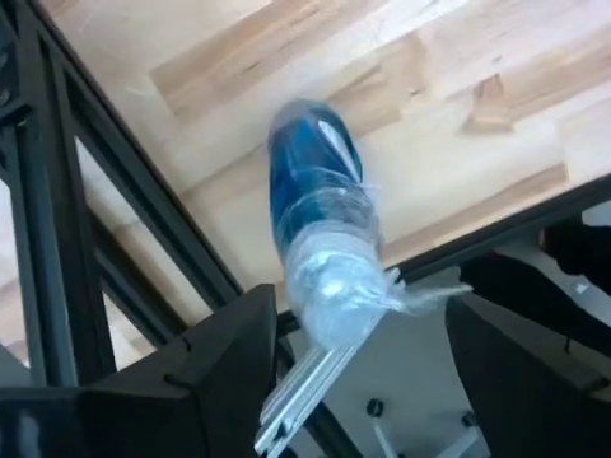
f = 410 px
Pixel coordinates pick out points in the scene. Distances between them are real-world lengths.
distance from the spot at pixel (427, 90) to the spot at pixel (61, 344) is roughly 231 millimeters
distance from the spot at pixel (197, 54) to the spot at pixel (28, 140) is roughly 116 millimeters
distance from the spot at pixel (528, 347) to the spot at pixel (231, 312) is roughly 58 millimeters
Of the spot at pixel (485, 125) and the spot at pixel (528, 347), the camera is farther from the spot at pixel (485, 125).
